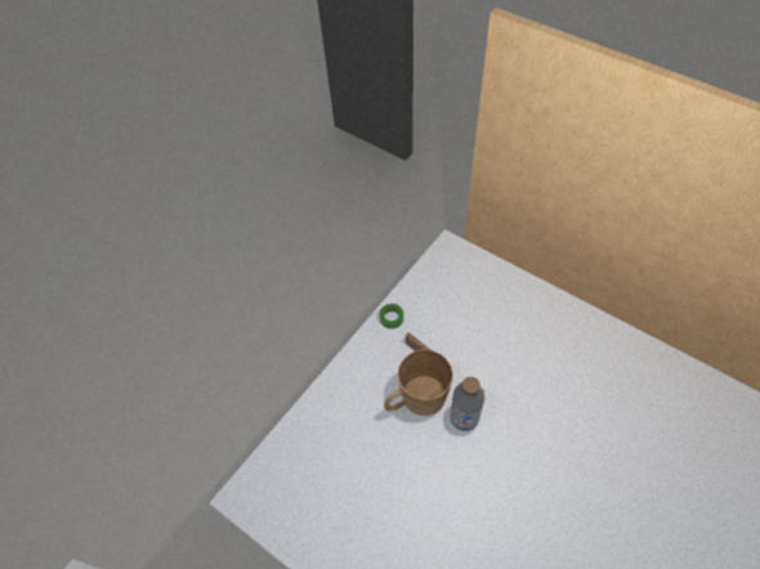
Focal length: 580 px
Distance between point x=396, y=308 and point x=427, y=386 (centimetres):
17.9 centimeters
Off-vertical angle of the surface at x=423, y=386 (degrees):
90°
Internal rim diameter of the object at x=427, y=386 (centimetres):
9.4 centimeters
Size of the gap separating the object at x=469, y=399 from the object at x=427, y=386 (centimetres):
0.9 centimeters
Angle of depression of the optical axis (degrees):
55°
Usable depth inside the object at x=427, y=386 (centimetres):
9.0 centimeters
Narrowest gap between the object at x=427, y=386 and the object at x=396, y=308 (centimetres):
11.5 centimeters
